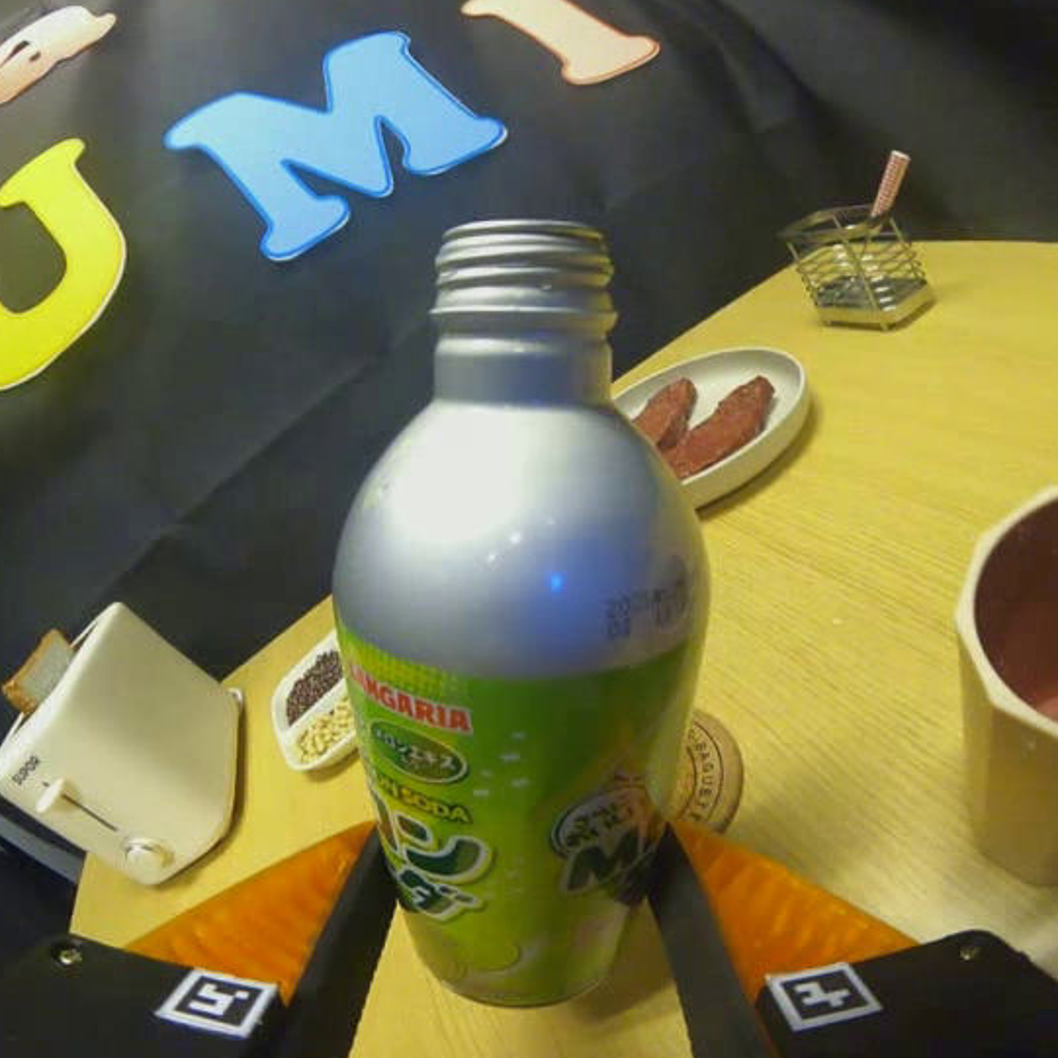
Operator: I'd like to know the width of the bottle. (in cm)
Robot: roughly 5.7 cm
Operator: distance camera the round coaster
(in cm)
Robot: Estimated at 22.6 cm.
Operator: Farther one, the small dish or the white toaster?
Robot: The small dish, it's more distant.
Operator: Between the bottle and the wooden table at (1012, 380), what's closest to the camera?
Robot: The bottle, it seems.
